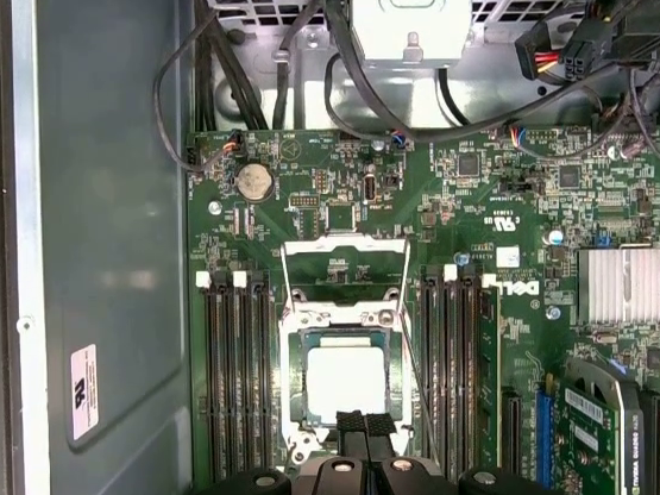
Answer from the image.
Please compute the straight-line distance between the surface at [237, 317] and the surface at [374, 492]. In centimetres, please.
17.0 centimeters or so.
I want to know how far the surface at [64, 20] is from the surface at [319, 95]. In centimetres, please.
About 15.4 centimeters, straight-line.
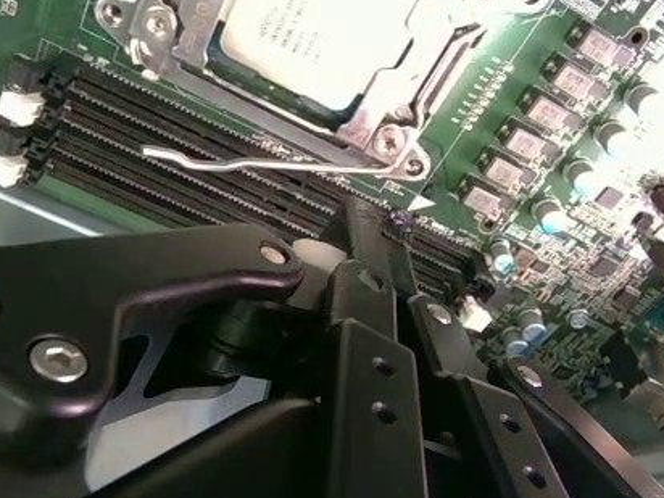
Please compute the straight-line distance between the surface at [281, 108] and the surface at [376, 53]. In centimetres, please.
3.1 centimeters or so.
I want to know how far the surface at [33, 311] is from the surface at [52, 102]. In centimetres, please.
About 11.6 centimeters, straight-line.
